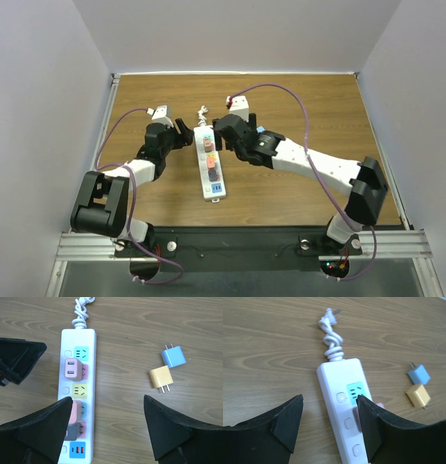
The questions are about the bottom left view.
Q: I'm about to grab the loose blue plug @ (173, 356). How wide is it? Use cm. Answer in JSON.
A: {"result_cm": 4.4}
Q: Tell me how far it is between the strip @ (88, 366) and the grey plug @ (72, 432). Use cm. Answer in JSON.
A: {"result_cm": 14.0}
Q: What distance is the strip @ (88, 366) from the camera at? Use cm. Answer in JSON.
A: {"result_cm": 30.8}
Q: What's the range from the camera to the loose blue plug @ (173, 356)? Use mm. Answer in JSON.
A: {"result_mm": 308}
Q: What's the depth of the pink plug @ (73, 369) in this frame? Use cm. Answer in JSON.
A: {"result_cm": 26.6}
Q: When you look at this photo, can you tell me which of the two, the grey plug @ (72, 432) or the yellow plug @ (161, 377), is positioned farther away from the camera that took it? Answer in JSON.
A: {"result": "yellow plug"}
